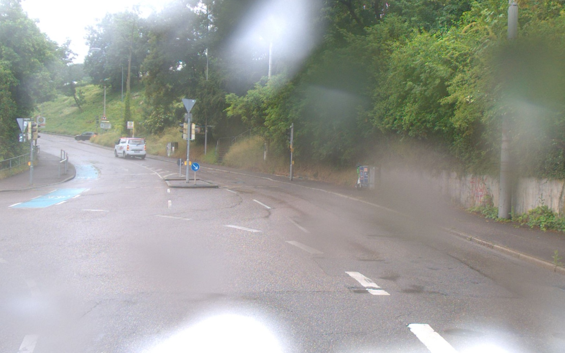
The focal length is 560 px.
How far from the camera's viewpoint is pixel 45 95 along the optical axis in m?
43.5

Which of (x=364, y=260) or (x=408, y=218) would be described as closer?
(x=364, y=260)

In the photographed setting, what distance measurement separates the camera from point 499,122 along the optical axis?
51.9ft

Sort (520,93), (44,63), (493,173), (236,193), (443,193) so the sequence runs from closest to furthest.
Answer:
(520,93) → (493,173) → (443,193) → (236,193) → (44,63)

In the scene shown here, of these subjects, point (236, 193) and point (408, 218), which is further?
point (236, 193)

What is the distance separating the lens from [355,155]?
31.2 meters

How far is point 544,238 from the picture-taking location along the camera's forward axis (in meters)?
11.5

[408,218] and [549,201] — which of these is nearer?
[549,201]

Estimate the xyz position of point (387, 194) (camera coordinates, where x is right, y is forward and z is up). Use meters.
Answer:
(4.55, 24.15, -0.72)

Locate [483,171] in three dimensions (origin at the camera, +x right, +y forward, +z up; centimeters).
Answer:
(620, 1723, 15)

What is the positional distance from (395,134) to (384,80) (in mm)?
2240

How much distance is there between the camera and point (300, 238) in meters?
11.7

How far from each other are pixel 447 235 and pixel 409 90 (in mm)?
8926

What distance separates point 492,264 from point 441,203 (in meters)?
10.5

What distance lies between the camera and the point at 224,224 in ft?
45.2

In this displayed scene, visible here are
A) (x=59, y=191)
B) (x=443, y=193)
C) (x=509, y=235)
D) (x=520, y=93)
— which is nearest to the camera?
(x=509, y=235)

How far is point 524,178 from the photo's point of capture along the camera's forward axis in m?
14.9

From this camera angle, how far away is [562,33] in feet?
37.9

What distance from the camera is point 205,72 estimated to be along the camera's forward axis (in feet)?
183

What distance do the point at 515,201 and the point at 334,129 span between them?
19.3 m

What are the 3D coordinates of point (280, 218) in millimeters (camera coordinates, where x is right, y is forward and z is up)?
(-48, 15589, -1119)

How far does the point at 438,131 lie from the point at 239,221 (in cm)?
902

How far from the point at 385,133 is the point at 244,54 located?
33.7 meters
